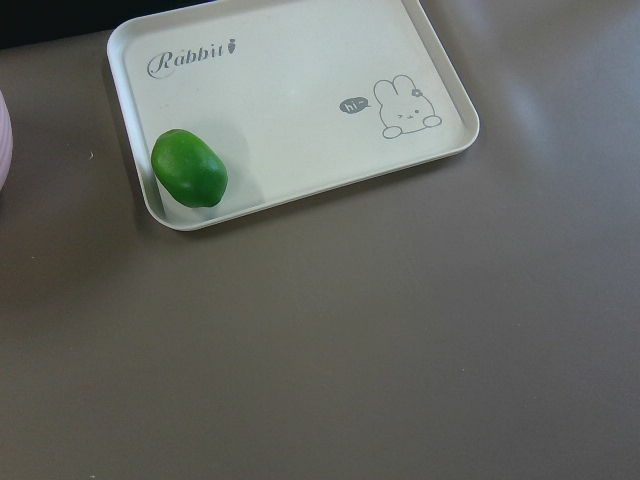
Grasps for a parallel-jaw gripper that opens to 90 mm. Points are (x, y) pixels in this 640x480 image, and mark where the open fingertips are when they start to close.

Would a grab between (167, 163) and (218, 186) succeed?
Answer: No

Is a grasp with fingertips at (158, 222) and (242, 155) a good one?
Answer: Yes

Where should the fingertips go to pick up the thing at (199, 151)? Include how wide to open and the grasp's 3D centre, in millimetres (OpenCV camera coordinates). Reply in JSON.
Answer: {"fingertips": [[159, 204], [222, 151]], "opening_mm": 69, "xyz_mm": [-107, -54, 386]}

